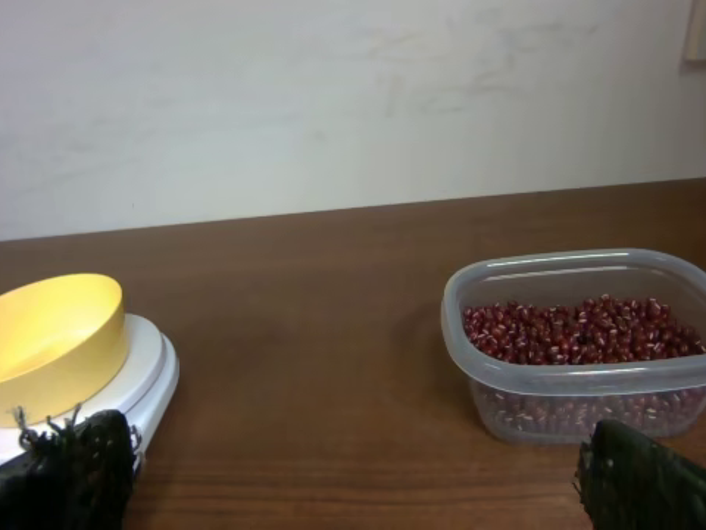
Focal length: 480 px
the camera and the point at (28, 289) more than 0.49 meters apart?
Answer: No.
